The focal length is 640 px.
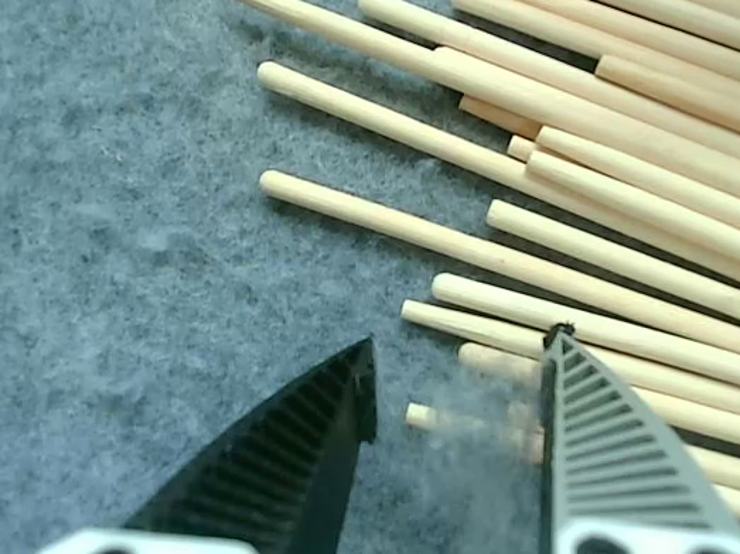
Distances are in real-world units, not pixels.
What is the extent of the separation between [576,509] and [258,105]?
10.7 centimetres

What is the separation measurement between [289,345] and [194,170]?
4.5cm

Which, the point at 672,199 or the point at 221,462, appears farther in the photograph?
the point at 672,199

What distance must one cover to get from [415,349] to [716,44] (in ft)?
0.30

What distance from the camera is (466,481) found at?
13.4 centimetres

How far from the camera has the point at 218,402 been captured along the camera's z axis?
0.14 meters

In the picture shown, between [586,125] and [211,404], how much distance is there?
9.9 centimetres

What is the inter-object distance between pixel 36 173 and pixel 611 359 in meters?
0.14

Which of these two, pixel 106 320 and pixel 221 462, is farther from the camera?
pixel 106 320

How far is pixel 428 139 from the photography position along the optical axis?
0.451ft

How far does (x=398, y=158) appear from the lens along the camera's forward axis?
141 mm

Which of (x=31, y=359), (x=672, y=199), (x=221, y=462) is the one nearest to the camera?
(x=221, y=462)

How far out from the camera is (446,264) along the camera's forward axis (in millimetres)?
139

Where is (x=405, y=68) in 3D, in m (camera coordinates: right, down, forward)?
(0.008, -0.045, 0.137)

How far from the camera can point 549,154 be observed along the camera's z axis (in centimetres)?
13.0

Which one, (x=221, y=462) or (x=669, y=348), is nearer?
(x=221, y=462)

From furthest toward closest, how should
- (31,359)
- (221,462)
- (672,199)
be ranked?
(31,359) → (672,199) → (221,462)

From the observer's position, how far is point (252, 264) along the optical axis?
14.3cm

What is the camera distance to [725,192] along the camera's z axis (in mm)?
130

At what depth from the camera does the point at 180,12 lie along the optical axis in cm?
15.0

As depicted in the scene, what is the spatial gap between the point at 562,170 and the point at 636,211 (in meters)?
0.02

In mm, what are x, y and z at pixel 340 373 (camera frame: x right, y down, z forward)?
(-6, 18, 120)

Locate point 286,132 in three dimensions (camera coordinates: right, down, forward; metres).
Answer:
(-0.019, -0.033, 0.145)
